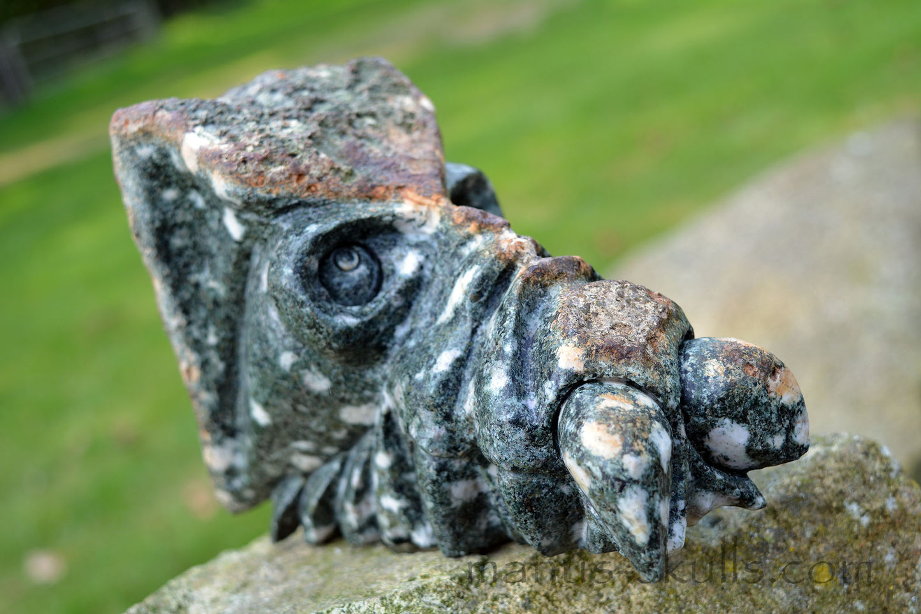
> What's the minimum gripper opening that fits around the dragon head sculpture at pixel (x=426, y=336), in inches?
About 3.5 in.
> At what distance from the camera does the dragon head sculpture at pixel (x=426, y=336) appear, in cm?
About 27.9 cm.
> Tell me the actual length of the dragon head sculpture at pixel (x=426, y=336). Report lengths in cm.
About 16.5 cm.
